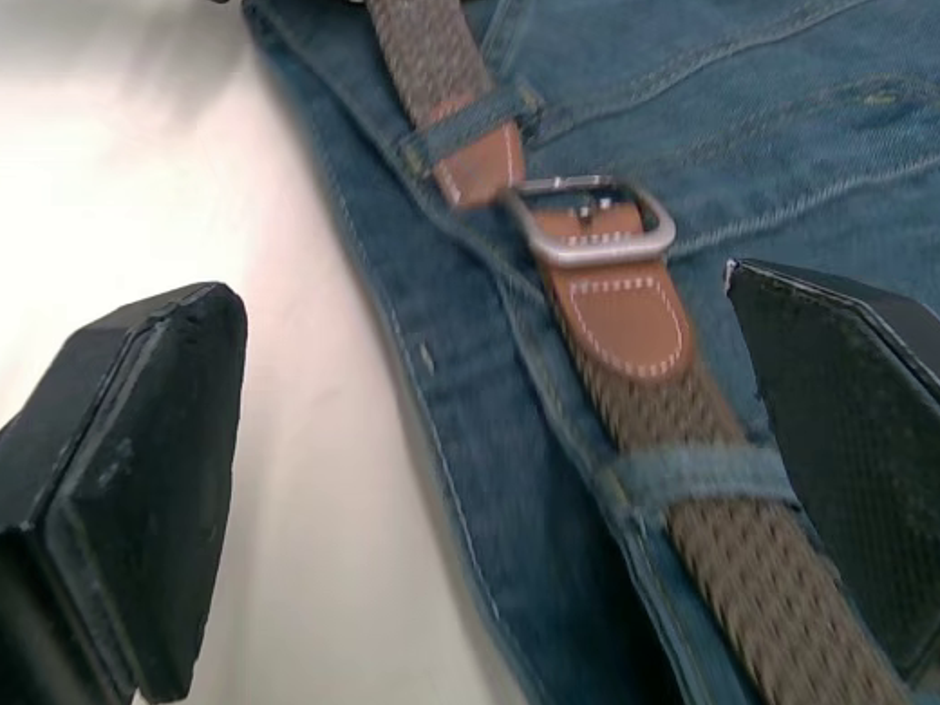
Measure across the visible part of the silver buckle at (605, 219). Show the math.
True span: about 3.9 cm
Opposite edges: (521, 225), (669, 216)
Span in the image = sqrt((669 - 521)^2 + (225 - 216)^2) = 148 px
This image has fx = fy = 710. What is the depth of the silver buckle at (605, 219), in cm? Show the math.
Depth = focal length * true span / span in the image = 710 * 3.9 / 148 = 18.7 cm
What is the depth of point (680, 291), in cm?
18.5
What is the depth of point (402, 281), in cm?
19.1
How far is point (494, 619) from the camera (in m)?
0.142
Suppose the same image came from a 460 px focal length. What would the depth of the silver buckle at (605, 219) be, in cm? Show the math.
Depth = focal length * true span / span in the image = 460 * 3.9 / 148 = 12.1 cm
